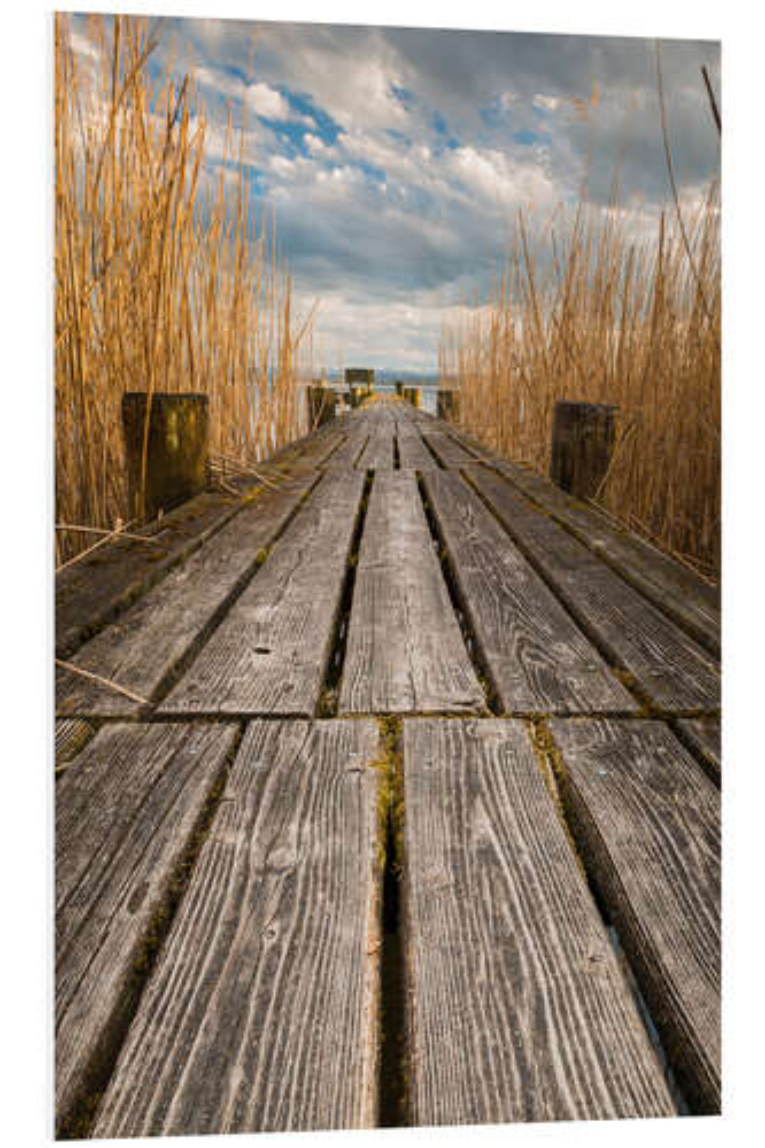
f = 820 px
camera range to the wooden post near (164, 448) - 208.7 cm
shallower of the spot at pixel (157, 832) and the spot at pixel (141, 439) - the spot at pixel (157, 832)
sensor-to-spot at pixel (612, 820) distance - 95.0 cm
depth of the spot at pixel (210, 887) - 85.3 cm
